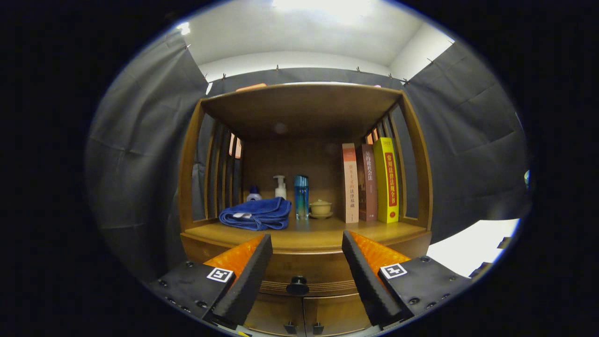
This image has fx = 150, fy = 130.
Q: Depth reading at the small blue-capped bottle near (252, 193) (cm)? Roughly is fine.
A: 62 centimetres
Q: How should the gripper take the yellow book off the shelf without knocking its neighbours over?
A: Grip it gently by the spine and slide it straight out slowly, keeping it upright.
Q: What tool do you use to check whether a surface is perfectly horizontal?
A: A spirit level
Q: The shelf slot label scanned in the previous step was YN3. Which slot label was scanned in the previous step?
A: The slot label scanned was YN3.
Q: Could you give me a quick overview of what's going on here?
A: A two-jawed gripper is facing a wooden cabinet with an open shelf. On the shelf are a folded cloth, some bottles, a small bowl-like item and a few upright books. Dark fabric hangs around the area under a pale ceiling.
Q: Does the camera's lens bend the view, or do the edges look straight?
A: The view is strongly curved like a fisheye, with a dark border around a rounded picture.
